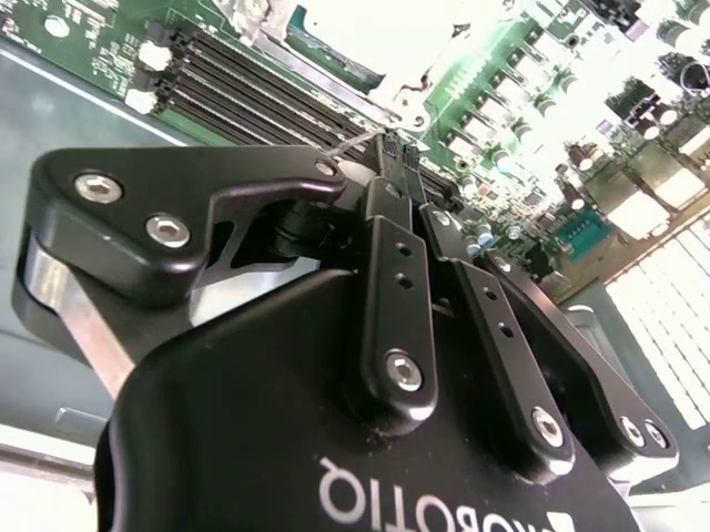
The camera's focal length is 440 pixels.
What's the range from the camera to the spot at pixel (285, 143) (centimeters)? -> Around 20.4 centimeters.
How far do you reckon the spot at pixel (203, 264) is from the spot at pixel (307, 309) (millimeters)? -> My estimate is 20 millimeters.
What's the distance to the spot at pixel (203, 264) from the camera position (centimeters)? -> Close to 7.7 centimeters.
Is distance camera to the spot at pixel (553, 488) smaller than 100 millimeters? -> yes
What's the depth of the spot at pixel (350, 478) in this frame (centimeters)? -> I'd estimate 6.0 centimeters.
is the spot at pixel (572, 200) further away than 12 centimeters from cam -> yes
